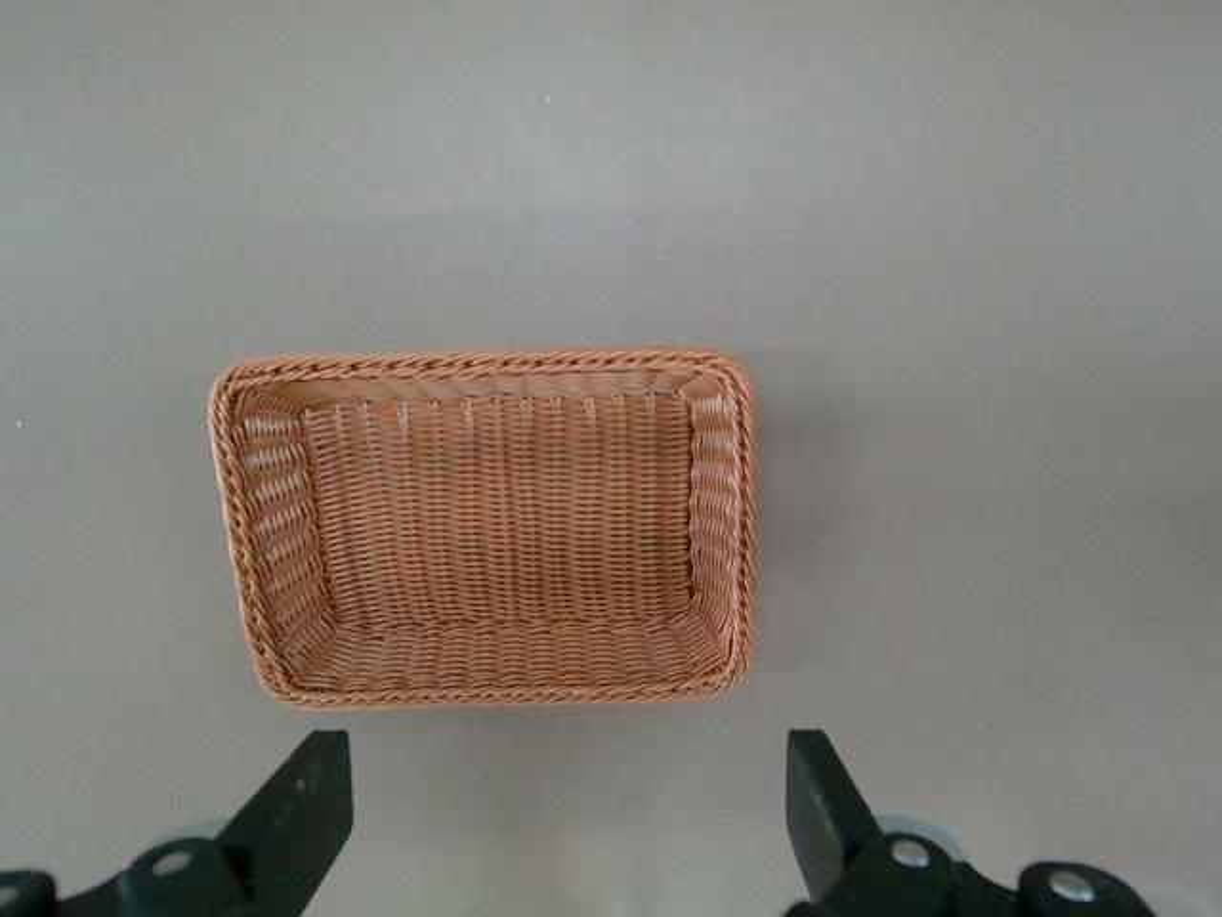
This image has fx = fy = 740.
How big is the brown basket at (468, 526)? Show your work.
Physical size ≈ 34.1 cm
Edge pixels: (230, 533), (755, 521)
Apparent size = √((755 − 230)² + (533 − 521)²) = 525 px
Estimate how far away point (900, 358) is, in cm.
51.9
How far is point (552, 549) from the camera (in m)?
0.544
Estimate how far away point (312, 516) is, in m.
0.532
